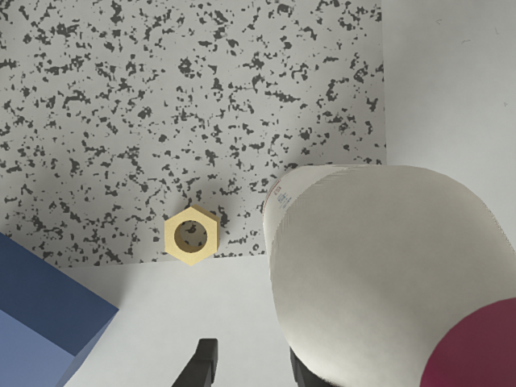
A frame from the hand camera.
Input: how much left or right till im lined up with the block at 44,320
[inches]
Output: left: 4.4
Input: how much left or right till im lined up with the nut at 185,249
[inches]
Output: left: 1.7
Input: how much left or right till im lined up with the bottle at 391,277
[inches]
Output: right: 1.0
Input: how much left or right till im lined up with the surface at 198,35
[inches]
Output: left: 1.4
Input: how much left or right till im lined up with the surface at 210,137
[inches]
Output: left: 1.1
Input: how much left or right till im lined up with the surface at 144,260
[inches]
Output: left: 2.9
